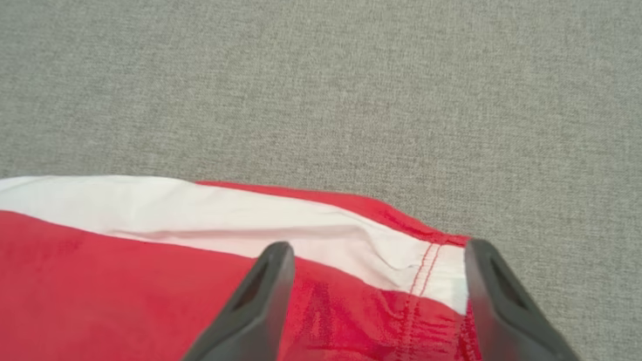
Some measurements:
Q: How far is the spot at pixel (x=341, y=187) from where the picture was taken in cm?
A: 19.8
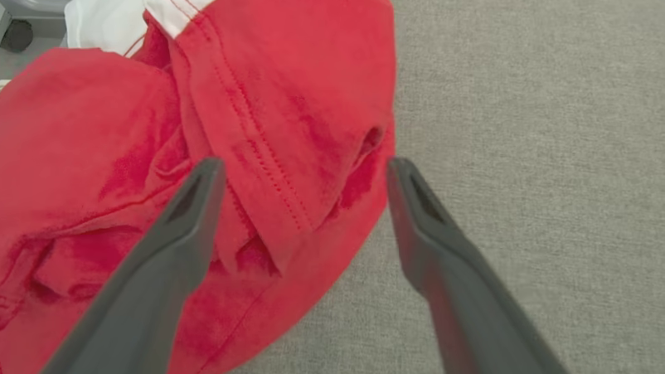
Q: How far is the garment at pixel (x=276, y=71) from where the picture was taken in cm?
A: 14.0
